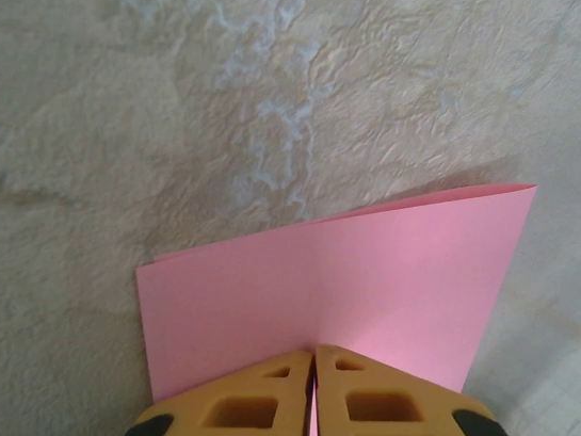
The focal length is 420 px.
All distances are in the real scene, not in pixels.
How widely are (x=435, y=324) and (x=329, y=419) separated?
6.5 centimetres

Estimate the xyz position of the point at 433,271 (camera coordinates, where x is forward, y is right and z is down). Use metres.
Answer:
(0.104, 0.036, 0.014)

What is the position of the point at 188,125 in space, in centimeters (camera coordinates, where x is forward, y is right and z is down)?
(5.7, -1.4, -1.3)

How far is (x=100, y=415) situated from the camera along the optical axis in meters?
0.07

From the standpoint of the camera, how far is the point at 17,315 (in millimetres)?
55

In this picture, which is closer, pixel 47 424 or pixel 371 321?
pixel 47 424

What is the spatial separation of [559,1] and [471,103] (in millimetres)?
34

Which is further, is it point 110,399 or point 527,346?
point 527,346

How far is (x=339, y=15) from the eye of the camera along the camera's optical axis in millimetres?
63

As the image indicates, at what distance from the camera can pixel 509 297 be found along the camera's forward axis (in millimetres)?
144

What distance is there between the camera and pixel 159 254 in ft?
0.21

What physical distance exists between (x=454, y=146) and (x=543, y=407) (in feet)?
0.73

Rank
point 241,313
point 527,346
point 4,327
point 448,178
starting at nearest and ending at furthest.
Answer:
point 4,327 < point 241,313 < point 448,178 < point 527,346

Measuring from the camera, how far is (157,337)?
0.07m

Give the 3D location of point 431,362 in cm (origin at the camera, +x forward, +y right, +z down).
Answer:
(12.5, 4.3, 4.4)

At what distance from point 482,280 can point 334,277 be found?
61 millimetres

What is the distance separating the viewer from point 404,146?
83mm

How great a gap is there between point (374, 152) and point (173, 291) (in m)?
0.04

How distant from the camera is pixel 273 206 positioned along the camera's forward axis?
0.232 feet

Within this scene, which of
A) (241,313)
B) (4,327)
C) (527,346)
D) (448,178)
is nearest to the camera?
(4,327)

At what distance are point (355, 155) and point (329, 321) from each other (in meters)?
0.04

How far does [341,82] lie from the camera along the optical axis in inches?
2.70

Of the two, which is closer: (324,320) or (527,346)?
(324,320)
